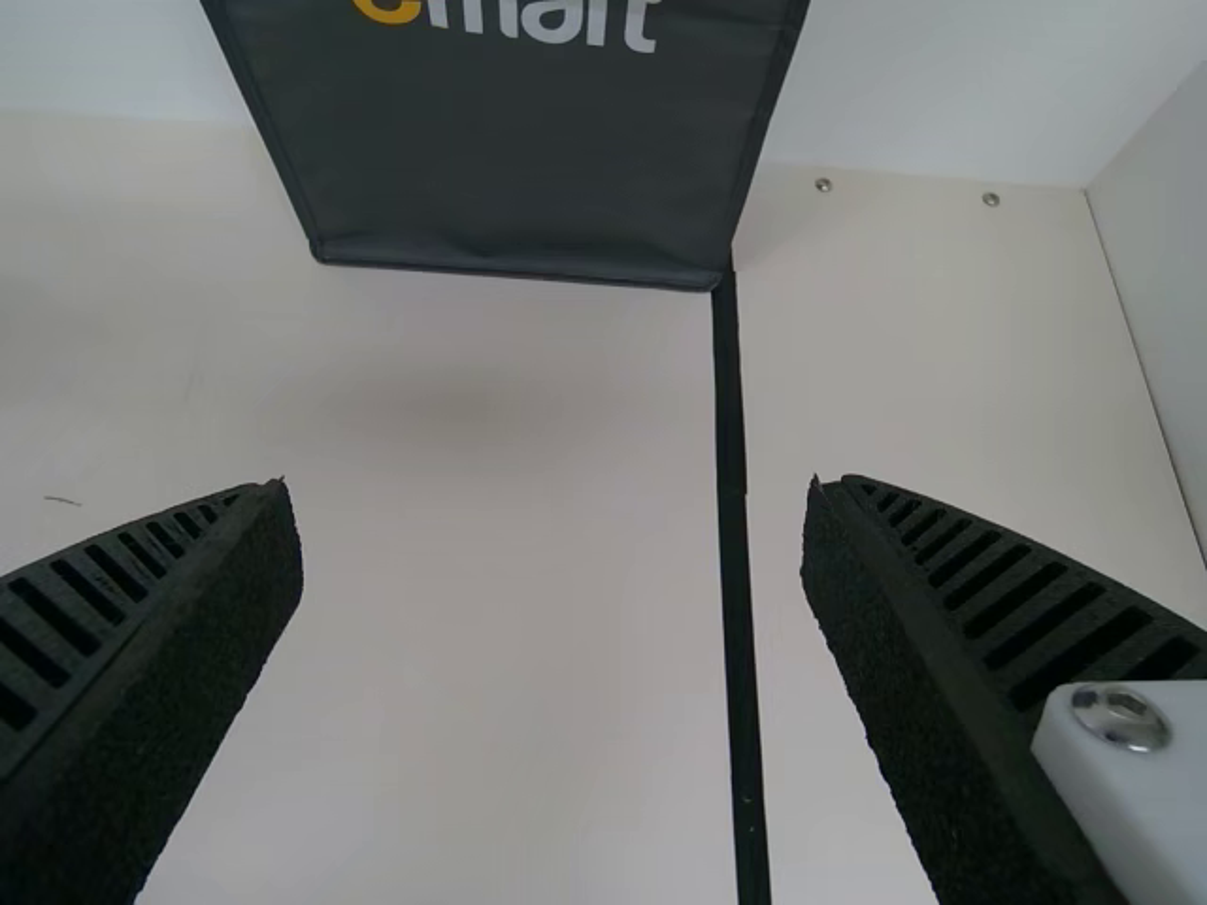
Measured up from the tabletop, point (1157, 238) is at 4.6 centimetres.
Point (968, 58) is 10.2 centimetres above the tabletop.
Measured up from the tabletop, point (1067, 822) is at 37.3 centimetres.
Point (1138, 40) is 12.5 centimetres above the tabletop.
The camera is 43.5 centimetres above the tabletop.
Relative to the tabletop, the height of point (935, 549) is 34.8 centimetres.
